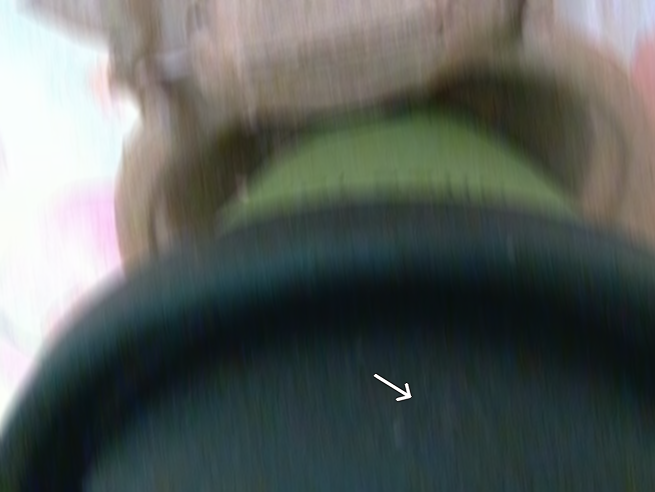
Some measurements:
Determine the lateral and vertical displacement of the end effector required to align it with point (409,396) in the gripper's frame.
Left: 0.1 centimeters and up: 3.9 centimeters

